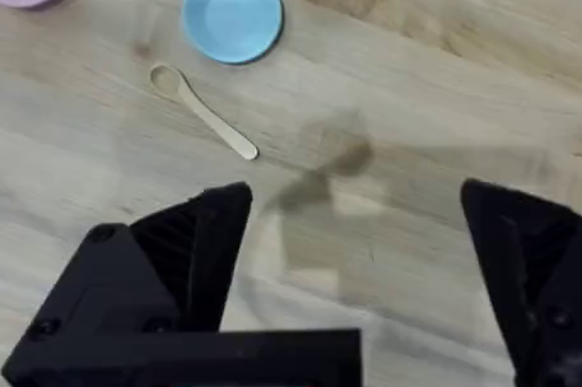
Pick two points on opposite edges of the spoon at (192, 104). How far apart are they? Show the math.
Actual size ≈ 10.9 cm
Endpoints: (154, 66), (247, 159)
Size in the image = sqrt((247 - 154)^2 + (159 - 66)^2) = 132 px
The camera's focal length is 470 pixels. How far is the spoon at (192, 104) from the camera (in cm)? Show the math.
Depth = focal length * actual size / size in the image = 470 * 10.9 / 132 = 38.8 cm
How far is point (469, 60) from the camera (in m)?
0.391
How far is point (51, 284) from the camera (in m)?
0.378
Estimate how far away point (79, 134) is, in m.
0.379
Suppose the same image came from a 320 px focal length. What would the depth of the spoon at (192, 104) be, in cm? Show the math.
Depth = focal length * actual size / size in the image = 320 * 10.9 / 132 = 26.4 cm
